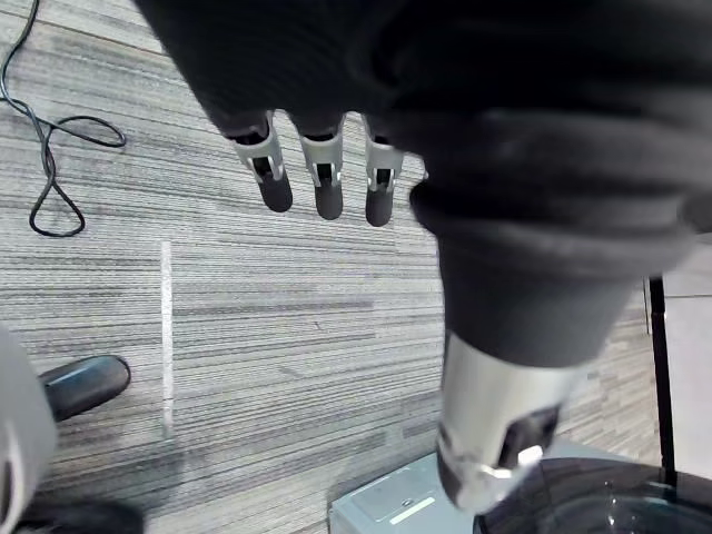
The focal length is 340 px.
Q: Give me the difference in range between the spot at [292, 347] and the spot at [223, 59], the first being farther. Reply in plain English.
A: Estimated 58.6 cm.
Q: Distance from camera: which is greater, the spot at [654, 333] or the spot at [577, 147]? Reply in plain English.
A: I'd go with the spot at [654, 333].
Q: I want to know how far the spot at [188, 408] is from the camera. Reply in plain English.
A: Around 54.5 cm.
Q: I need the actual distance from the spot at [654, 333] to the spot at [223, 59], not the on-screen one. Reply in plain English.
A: They're about 208.0 cm apart.
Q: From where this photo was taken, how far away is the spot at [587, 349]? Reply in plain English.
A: Depth: 6.3 cm.
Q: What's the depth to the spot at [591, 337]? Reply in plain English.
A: Around 6.1 cm.
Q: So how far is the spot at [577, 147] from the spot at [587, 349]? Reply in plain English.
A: Just about 3.9 cm.
